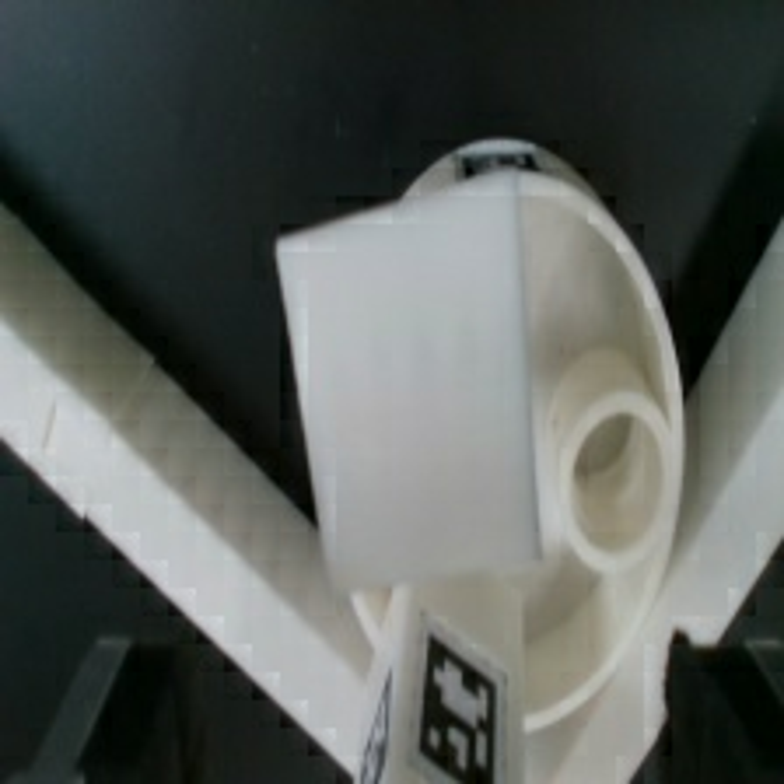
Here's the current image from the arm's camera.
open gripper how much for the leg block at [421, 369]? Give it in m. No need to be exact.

Roughly 0.03 m.

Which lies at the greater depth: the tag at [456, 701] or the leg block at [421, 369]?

The tag.

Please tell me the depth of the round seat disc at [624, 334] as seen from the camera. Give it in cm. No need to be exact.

Roughly 16 cm.

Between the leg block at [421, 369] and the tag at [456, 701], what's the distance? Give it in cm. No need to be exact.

Roughly 7 cm.

